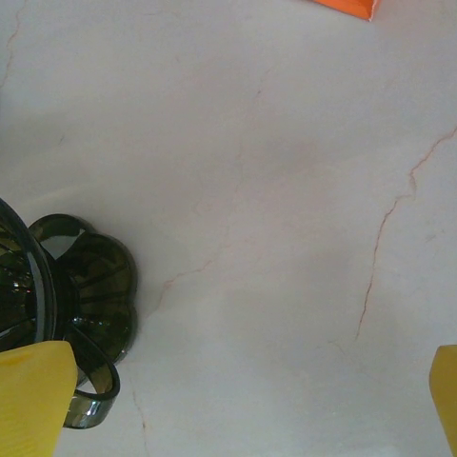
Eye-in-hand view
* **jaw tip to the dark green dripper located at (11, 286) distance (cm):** 15.9
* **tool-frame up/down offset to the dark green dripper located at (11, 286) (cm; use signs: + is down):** 4.1
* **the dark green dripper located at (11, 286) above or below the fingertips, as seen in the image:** above
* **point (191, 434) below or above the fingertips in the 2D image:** below
